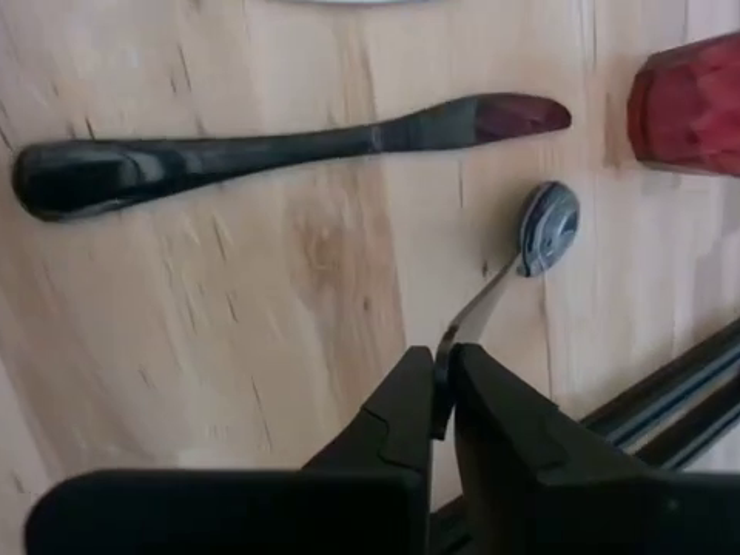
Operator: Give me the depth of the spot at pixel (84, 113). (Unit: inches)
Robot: 5.8
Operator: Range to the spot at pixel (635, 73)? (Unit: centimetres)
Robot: 26.3
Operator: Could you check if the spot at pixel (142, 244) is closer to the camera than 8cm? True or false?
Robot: False.
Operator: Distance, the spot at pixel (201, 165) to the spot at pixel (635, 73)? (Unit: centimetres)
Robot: 23.5
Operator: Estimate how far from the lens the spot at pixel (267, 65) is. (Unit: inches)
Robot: 6.7
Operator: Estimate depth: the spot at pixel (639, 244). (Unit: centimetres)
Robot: 29.4
